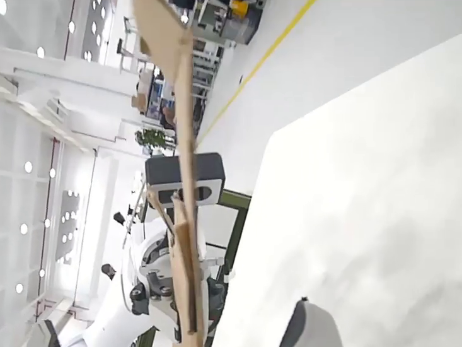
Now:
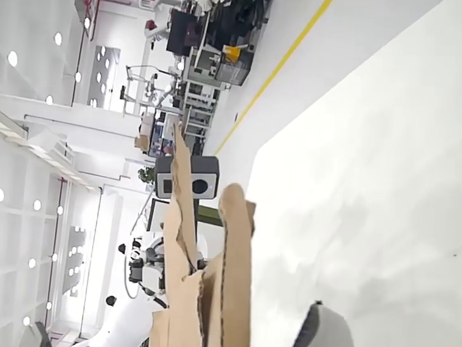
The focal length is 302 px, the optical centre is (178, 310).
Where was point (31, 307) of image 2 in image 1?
[23, 274]
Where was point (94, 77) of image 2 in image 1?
[88, 28]
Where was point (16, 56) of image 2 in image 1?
[5, 3]
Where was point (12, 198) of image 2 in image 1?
[2, 159]
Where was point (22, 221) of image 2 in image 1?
[13, 183]
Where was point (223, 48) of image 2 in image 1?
[230, 2]
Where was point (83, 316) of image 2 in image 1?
[77, 284]
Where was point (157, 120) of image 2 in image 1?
[156, 77]
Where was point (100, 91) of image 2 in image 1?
[95, 43]
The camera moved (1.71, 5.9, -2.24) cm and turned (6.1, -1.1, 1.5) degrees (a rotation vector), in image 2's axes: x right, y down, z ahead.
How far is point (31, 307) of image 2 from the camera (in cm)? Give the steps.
In image 1: (23, 274)
Lens distortion: small
Corrected for the turn = (23, 274) rotated by (-6.1, 1.1, -1.5) degrees = (31, 310)
Shift in y = 310 - 307 = 3 px, too small to triangulate
Depth ≈ 602.3 cm
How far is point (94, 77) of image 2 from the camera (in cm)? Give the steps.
In image 1: (88, 28)
Lens distortion: too large to triangulate
Depth ≈ 542.1 cm
